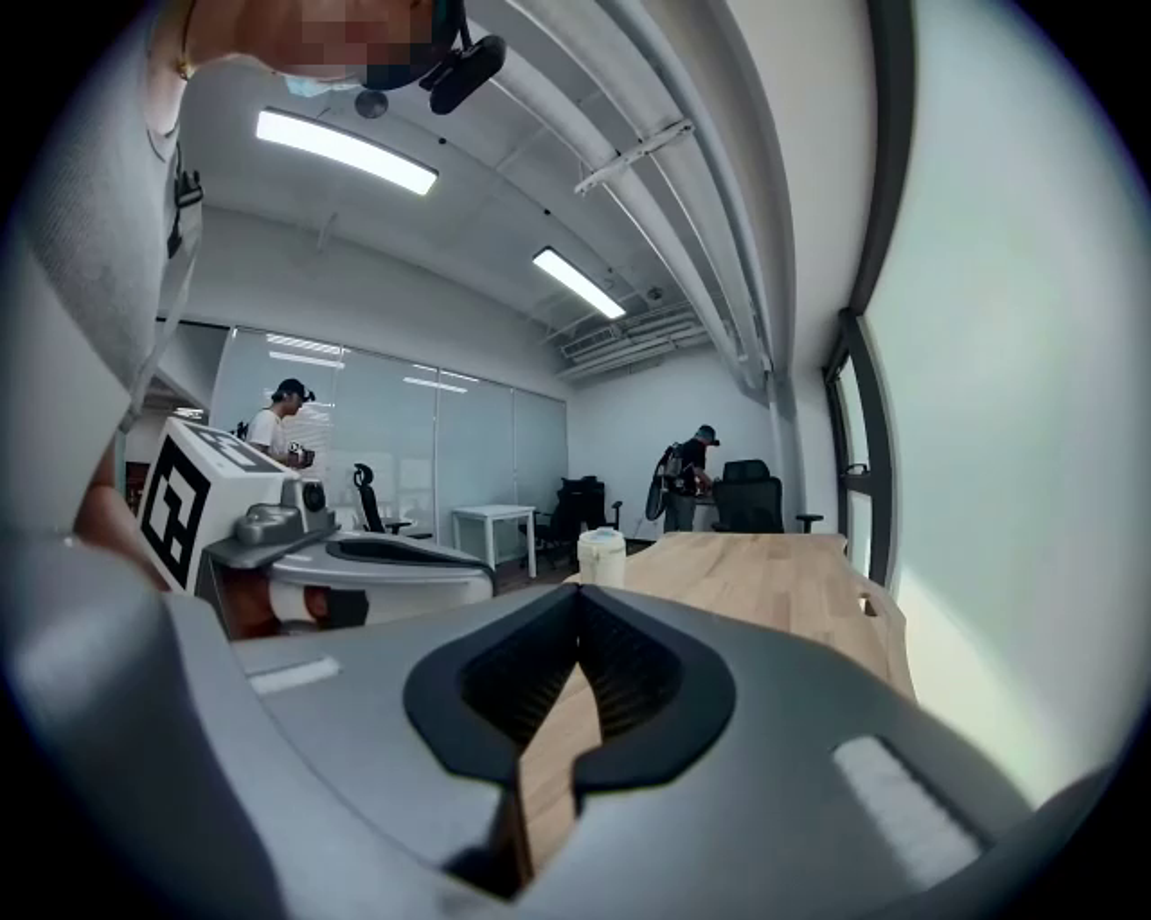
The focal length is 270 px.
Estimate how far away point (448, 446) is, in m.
2.93
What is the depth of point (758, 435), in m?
2.93
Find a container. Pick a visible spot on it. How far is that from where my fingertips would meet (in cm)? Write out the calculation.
Where the fingertips would meet: at (565, 580), depth ≈ 10.7 cm
Container: at (601, 556), depth ≈ 44.7 cm
Ahead = object depth - fingertip depth = 44.7 - 10.7 = 34.0 cm
Right of the fingertips ≈ 4.0 cm
Down from the fingertips ≈ 12.4 cm
Distance = √(ahead² + right² + down²) = √(34.0² + 4.0² + 12.4²) = 36.4 cm
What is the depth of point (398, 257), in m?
2.27
